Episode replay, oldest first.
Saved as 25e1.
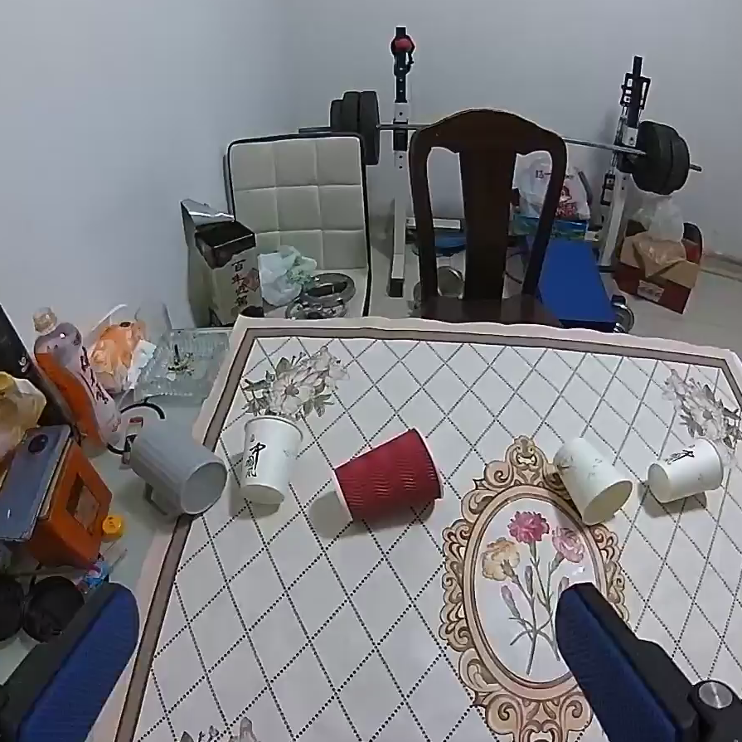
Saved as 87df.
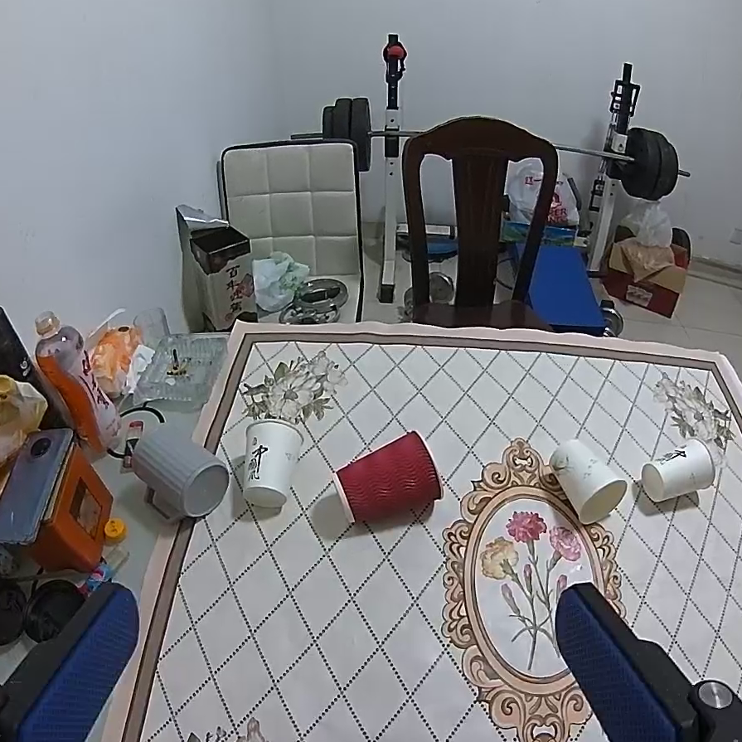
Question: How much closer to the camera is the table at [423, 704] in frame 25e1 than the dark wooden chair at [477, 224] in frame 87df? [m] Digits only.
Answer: 0.810

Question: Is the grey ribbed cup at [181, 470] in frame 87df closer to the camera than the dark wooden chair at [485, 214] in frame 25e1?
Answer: yes

